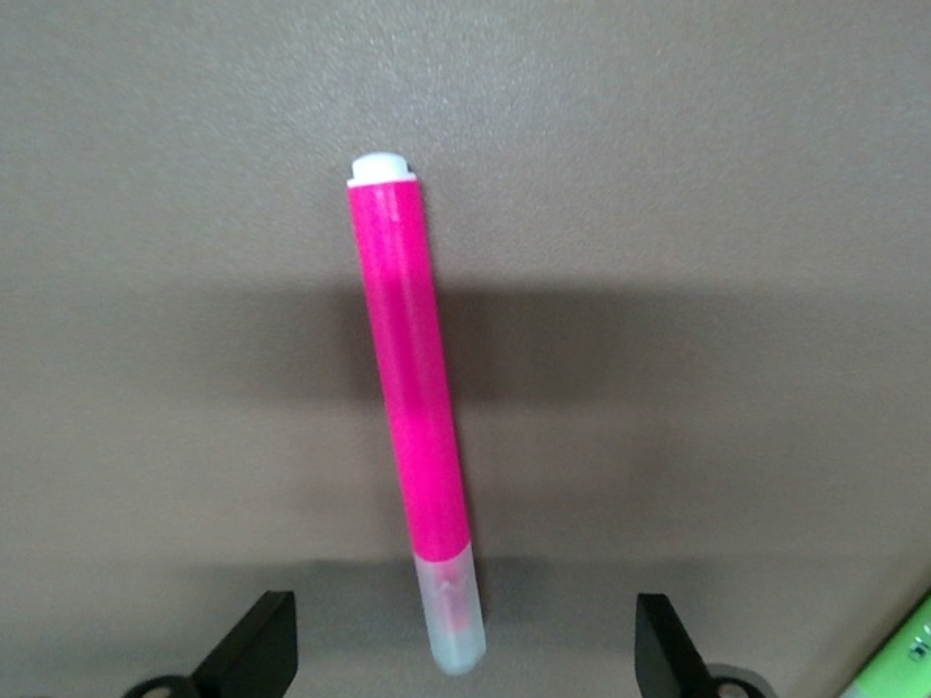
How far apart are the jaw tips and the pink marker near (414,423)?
5.8 centimeters.
